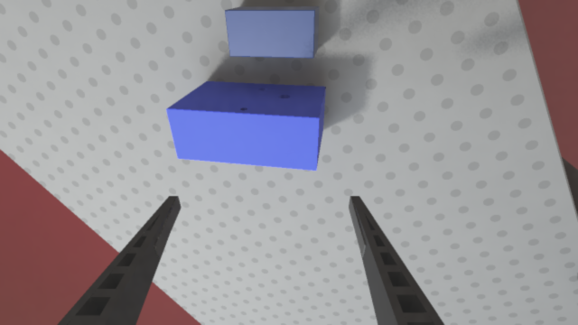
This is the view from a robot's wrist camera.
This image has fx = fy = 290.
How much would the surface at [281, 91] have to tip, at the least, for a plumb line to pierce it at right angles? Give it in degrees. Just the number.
89
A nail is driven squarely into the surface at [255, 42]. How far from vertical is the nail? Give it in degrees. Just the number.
0
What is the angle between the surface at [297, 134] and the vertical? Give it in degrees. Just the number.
90
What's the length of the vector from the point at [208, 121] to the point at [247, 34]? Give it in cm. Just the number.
7.5
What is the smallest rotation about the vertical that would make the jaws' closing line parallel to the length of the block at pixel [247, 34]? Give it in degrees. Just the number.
2
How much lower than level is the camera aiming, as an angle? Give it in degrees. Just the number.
57
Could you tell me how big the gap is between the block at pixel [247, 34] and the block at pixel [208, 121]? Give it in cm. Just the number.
3.2
